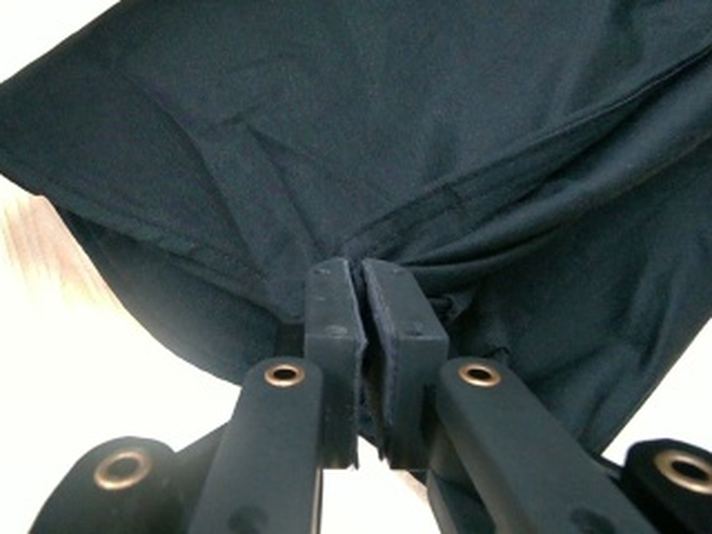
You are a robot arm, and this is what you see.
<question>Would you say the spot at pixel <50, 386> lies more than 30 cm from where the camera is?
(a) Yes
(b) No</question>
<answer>b</answer>
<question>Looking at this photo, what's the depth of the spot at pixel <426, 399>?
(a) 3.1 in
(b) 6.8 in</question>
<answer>a</answer>
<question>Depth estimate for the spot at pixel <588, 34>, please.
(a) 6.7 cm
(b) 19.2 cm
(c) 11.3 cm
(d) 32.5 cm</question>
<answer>b</answer>
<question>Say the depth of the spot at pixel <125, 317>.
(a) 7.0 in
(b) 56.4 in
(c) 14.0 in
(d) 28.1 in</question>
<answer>a</answer>
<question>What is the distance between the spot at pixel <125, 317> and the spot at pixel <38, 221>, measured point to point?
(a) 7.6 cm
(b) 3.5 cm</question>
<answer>a</answer>
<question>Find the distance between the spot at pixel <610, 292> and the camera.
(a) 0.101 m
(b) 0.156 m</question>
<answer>b</answer>
